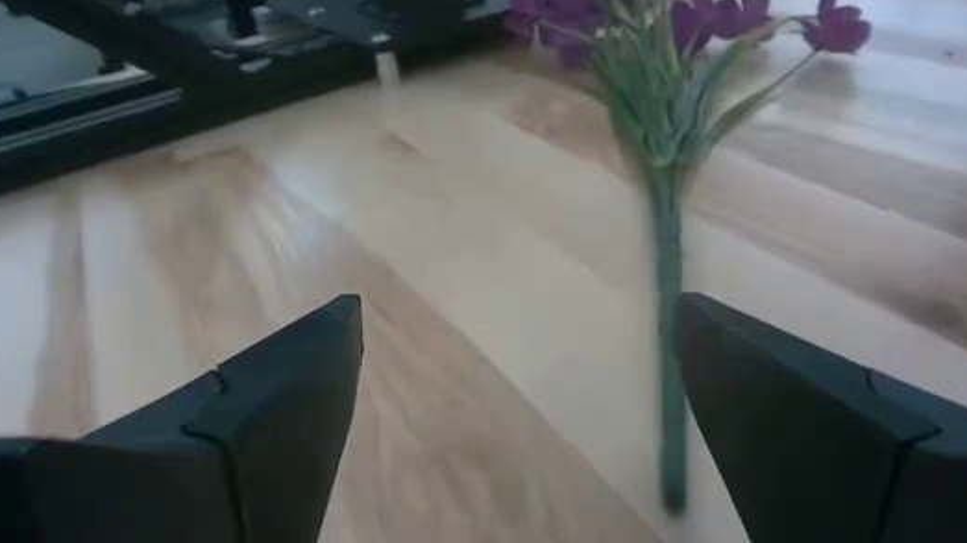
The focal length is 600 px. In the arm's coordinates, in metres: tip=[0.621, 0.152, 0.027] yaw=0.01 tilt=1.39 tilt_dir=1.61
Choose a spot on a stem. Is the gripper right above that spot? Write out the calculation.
Stem: at (664, 204)
Spot straight below the gripper: (532, 446)
Error right in the picture ≈ 0.053 m
Error up in the picture ≈ 0.090 m
Picture right, in the arm's axes = (cos(yaw), sin(yaw)) = (cos(0.01), sin(0.01)) = (1.000, 0.010)
Picture up, in the arm's axes = (-sin(yaw), cos(yaw)) = (-0.010, 1.000)
Move = error right × picture right + error up × picture up = 0.053 × (1.000, 0.010) + 0.090 × (-0.010, 1.000) = (0.052, 0.091) m
New position = tip + move = (0.621, 0.152) + (0.052, 0.091) = (0.673, 0.243) m
Length of the move = √(0.052² + 0.091²) = 0.105 m
Lined up (within 0.02 m)? 0.105 ≥ 0.02, so no
